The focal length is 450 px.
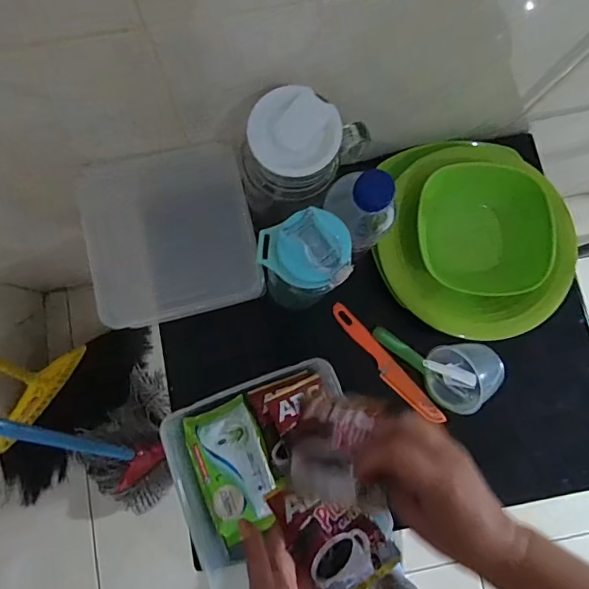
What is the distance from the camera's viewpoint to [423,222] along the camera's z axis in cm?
55.3

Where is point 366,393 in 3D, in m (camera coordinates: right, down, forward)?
(0.092, 0.128, 0.608)

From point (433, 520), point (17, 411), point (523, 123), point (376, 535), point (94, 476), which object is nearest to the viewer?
point (433, 520)

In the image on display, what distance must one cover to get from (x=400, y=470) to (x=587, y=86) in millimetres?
1373

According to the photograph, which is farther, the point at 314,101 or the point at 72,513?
the point at 72,513

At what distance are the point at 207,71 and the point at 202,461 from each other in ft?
1.302

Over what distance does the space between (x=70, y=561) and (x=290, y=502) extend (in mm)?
799

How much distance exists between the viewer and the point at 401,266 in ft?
1.761

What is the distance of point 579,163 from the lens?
138.0 cm

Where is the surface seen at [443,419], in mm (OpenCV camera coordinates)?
(173, 144, 552)

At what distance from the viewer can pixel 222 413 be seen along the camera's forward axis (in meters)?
0.516

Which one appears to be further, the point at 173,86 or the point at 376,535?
the point at 376,535

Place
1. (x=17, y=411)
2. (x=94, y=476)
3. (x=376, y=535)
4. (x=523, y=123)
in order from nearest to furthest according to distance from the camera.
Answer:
(x=376, y=535) < (x=523, y=123) < (x=17, y=411) < (x=94, y=476)

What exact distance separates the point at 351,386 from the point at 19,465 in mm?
749

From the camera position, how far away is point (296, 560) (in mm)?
414

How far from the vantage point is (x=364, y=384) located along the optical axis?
23.88 inches

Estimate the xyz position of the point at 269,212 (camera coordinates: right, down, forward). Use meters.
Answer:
(-0.029, -0.092, 0.492)

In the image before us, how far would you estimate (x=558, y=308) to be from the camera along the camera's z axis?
1.822 feet

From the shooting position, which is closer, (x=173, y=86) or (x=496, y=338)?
(x=173, y=86)

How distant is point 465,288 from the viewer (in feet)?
1.786

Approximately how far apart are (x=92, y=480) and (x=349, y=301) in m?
0.720

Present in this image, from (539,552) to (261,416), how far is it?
27.9cm

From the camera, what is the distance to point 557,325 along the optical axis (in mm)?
567
